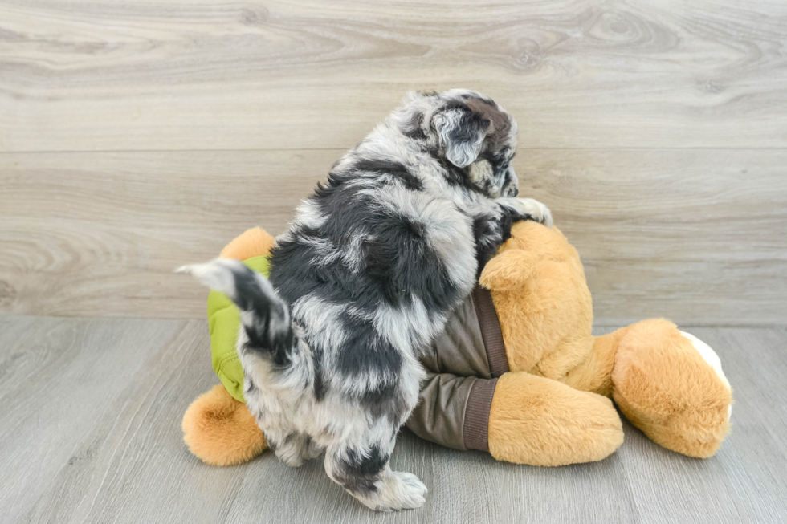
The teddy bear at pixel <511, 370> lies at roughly 61.4 cm from the camera.
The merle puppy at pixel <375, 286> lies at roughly 54.3 cm from the camera.
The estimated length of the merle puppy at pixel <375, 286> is 31.9 cm.
